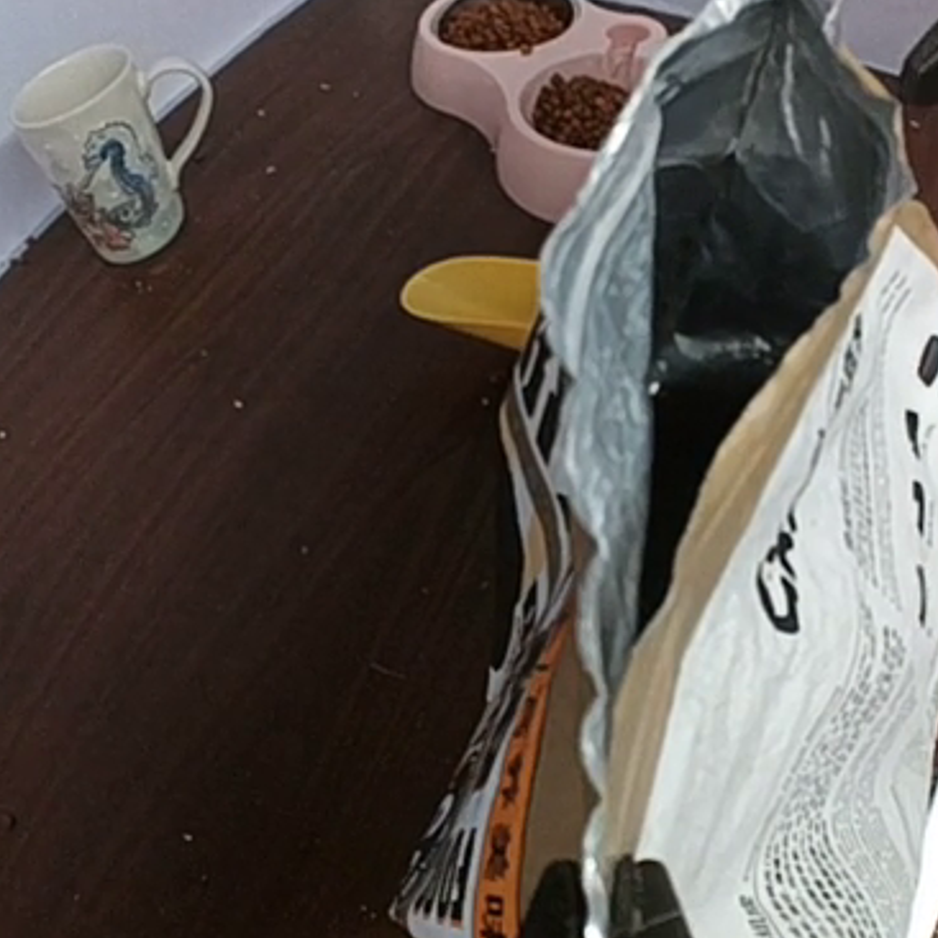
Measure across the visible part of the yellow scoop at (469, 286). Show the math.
Actual span ≈ 4.3 cm
Endpoints: (469, 257), (469, 334)
Apparent span = 334 − 257 = 77 px
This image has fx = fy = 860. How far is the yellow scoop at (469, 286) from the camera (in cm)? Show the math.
Distance from the camera = focal length × actual span / apparent span = 860 × 4.3 / 77 = 48.0 cm
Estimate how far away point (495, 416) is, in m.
0.48
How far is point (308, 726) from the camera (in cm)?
38.3
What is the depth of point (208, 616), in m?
0.41
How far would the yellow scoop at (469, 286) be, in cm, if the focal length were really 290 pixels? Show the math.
Distance from the camera = focal length × actual span / apparent span = 290 × 4.3 / 77 = 16.2 cm
